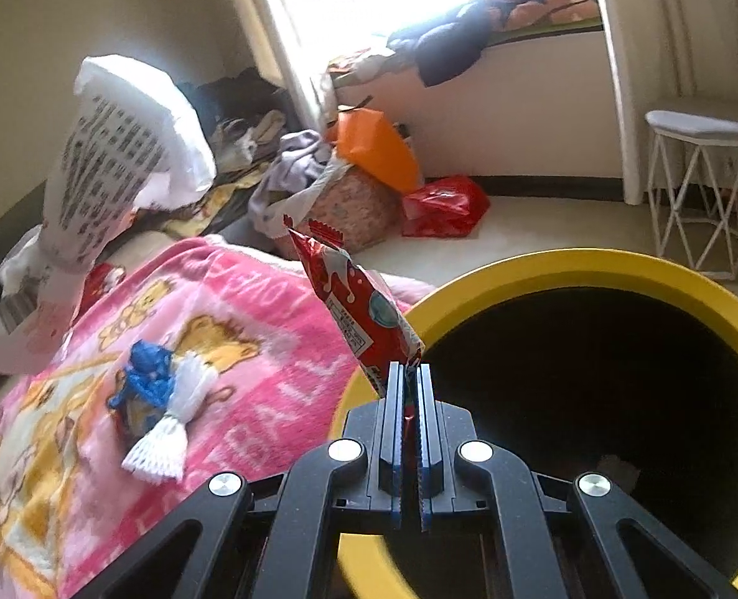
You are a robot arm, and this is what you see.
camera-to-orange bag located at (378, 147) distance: 143.6 cm
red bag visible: YES
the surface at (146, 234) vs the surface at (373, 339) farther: The surface at (146, 234)
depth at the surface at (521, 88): 113.1 cm
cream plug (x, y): Not in this picture
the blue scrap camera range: 31.5 cm
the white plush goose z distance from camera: Can't see any white plush goose
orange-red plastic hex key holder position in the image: Can't see any orange-red plastic hex key holder
